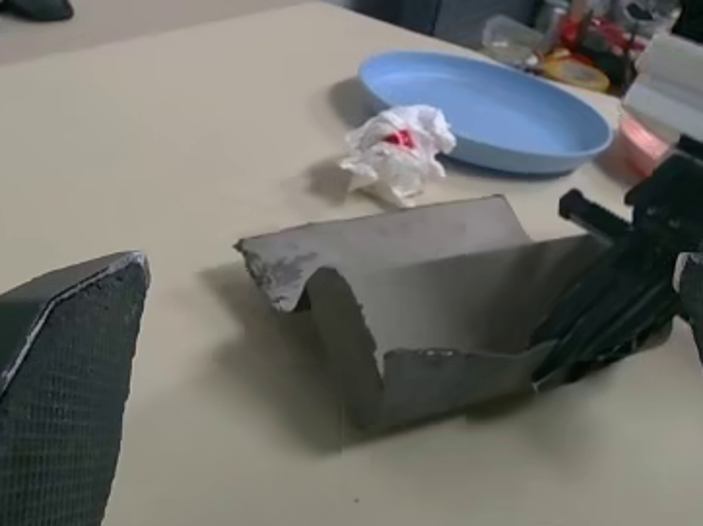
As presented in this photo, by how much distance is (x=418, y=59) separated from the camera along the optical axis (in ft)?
2.164

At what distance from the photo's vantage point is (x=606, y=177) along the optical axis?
550 mm

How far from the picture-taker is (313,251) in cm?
31.4

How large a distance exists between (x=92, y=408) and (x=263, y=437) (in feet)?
0.600

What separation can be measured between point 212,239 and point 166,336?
0.079m

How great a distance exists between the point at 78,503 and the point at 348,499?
17.7cm

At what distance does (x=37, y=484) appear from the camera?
0.231ft

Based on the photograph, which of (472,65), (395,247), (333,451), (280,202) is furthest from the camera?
(472,65)

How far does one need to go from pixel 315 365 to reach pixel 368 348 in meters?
0.047

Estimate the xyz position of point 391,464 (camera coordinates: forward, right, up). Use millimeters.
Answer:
(263, 13, -68)

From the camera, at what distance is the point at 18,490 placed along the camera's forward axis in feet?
0.219

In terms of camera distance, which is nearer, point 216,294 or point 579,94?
point 216,294

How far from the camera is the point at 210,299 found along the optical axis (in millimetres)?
321

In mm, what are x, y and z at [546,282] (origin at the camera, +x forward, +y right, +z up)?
(330, 83, -8)

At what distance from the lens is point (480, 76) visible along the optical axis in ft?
2.186

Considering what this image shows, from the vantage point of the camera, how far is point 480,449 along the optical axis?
0.278m

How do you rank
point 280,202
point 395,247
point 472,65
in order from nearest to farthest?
point 395,247
point 280,202
point 472,65

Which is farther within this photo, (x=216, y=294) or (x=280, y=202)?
(x=280, y=202)

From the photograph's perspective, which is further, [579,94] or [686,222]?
[579,94]

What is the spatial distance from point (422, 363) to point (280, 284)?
0.070 metres

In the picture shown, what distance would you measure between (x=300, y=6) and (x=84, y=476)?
0.768 meters

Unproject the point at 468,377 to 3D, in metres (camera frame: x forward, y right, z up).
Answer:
(0.270, 0.041, -0.040)

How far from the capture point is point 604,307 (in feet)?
0.940
